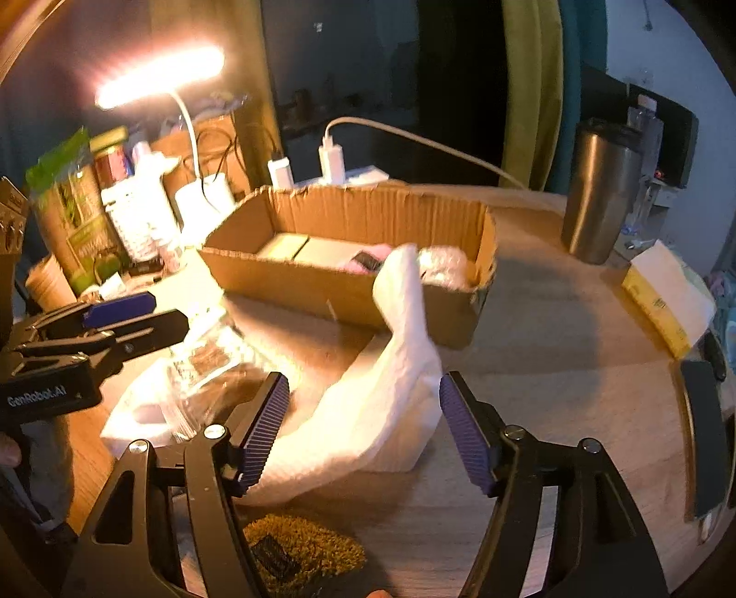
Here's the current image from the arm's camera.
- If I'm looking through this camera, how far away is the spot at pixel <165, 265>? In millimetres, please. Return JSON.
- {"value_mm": 319}
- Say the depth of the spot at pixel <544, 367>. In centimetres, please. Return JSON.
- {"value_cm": 18.5}
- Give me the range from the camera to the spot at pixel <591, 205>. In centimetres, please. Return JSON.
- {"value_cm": 22.1}
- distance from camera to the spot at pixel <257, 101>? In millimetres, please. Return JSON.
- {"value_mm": 404}
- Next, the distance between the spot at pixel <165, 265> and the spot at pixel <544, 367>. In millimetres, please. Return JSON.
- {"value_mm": 446}
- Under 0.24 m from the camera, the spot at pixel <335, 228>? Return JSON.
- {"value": false}
